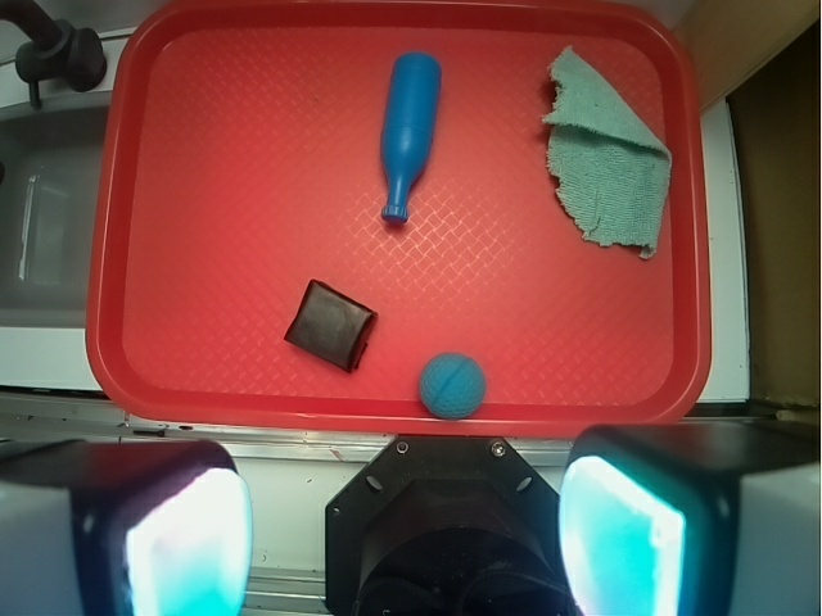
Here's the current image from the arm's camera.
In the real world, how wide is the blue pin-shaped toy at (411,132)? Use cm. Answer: 3.2
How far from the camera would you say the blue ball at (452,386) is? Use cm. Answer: 25.4
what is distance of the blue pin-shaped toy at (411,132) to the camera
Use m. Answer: 0.268
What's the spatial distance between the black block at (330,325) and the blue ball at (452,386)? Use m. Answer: 0.083
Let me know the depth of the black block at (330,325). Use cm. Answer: 25.9
